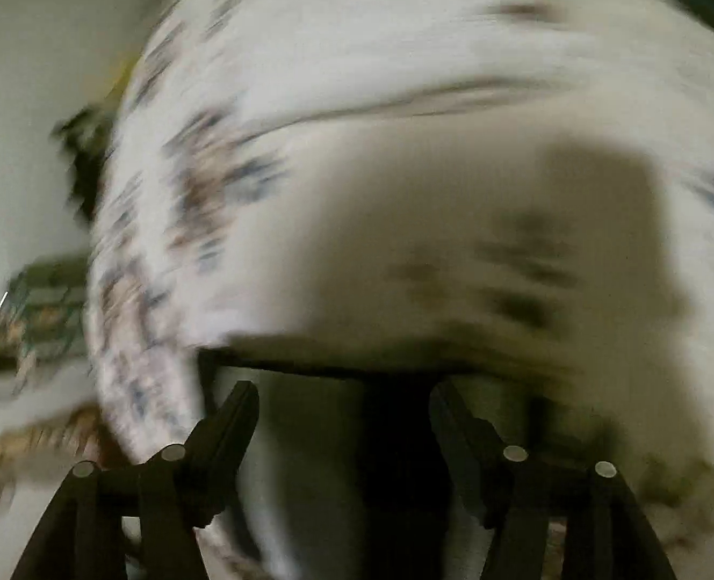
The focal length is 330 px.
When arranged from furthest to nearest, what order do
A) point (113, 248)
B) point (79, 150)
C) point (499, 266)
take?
point (79, 150) > point (113, 248) > point (499, 266)

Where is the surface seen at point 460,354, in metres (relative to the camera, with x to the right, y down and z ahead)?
(0.056, 0.034, 0.171)

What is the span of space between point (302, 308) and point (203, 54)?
14.45 inches

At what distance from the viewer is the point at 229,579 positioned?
0.299m

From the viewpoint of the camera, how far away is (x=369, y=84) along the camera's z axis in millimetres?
192

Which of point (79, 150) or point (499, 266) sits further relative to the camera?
point (79, 150)

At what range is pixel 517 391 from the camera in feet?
0.503

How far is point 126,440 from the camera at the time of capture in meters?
0.466

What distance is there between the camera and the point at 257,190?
250mm

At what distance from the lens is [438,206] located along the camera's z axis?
0.584 ft

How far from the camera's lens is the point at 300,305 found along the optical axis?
22.6cm

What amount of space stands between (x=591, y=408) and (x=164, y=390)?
1.370 ft

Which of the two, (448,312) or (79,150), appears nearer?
(448,312)

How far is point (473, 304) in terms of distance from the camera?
6.63 inches

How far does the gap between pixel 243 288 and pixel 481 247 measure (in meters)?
0.183

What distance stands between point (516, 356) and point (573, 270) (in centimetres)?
5.3

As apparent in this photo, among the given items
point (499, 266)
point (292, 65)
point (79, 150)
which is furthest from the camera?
point (79, 150)

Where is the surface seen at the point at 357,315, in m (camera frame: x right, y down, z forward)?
(0.000, 0.016, 0.205)

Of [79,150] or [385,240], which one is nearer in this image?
[385,240]

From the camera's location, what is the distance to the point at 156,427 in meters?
0.368

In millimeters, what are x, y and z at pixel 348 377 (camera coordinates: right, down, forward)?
(-5, 55, 205)

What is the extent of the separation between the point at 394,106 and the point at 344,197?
0.229ft

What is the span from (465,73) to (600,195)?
0.103 m
